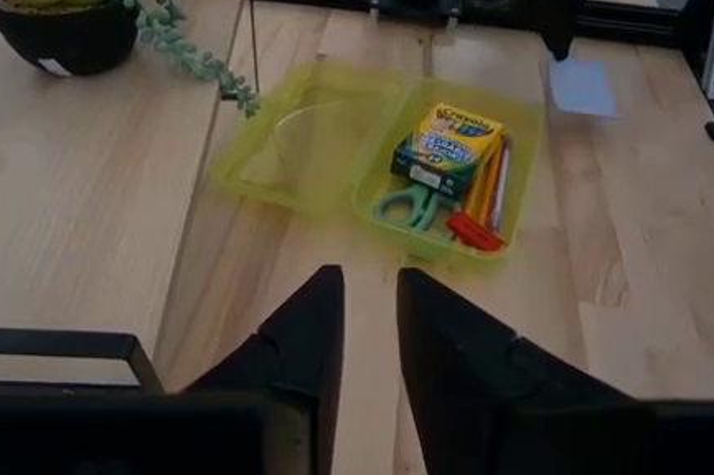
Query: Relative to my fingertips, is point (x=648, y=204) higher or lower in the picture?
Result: higher
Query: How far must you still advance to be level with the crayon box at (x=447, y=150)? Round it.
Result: 16 inches
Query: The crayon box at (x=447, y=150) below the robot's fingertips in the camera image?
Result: no
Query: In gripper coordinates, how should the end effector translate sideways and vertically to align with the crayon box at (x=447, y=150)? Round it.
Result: right 4 inches / down 3 inches
